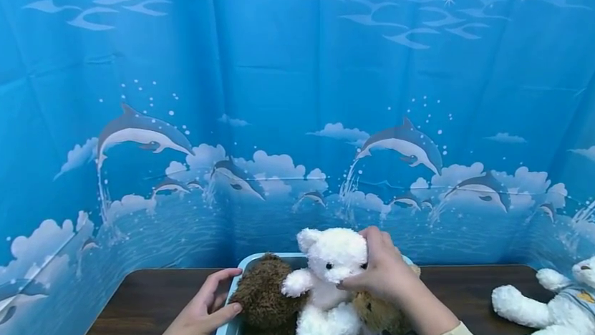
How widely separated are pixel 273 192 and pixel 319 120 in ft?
0.72

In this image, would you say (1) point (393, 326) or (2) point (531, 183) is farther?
(2) point (531, 183)

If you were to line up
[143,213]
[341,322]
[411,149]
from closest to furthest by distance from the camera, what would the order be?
[341,322], [411,149], [143,213]

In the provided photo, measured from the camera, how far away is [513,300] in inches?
24.85

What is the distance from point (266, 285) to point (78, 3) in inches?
22.58

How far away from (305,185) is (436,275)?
430mm

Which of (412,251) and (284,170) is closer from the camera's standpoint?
(284,170)

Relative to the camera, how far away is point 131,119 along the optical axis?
728 mm

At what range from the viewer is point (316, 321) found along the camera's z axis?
53.5cm

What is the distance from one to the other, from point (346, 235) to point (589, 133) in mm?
564

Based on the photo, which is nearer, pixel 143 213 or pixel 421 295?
pixel 421 295

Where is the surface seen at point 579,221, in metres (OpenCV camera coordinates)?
(0.636, 0.135, 0.680)

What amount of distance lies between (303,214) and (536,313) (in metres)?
0.55

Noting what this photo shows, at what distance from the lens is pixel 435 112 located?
655 mm

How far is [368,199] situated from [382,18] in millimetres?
415

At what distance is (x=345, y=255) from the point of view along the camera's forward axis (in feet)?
1.72

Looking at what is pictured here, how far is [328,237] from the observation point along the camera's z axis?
1.792 ft

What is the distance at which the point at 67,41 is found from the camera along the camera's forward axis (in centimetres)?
59.1

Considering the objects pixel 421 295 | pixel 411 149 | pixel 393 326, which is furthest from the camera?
pixel 411 149

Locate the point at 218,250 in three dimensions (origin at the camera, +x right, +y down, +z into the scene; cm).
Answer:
(-20.9, 24.8, 94.1)

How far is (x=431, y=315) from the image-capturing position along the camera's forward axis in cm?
39.3

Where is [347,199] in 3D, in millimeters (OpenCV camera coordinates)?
(119, 84, 796)

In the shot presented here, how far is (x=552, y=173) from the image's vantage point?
2.289ft
